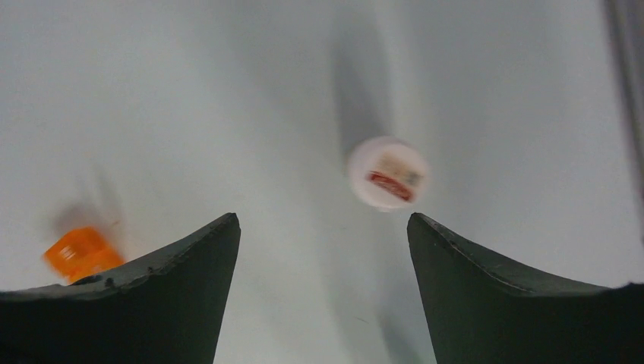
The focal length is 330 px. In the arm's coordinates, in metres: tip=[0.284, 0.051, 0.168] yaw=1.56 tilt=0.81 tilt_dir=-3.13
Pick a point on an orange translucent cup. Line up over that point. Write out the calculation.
Orange translucent cup: at (81, 255)
Where the gripper would land: (328, 189)
Offset right in the picture ≈ -0.219 m
Offset up in the picture ≈ -0.057 m
Picture right, in the arm's axes = (cos(yaw), sin(yaw)) = (cos(1.56), sin(1.56)) = (0.011, 1.000)
Picture up, in the arm's axes = (-sin(yaw), cos(yaw)) = (-1.000, 0.011)
Move = offset right * picture right + offset up * picture up = -0.219 * (0.011, 1.000) + (-0.057) * (-1.000, 0.011) = (0.055, -0.220) m
New position = tip + move = (0.284, 0.051) + (0.055, -0.220) = (0.339, -0.169) m
Length of the move = sqrt(0.055^2 + (-0.220)^2) = 0.227 m
Lined up before the move (within 0.02 m)? 0.227 >= 0.02, so no
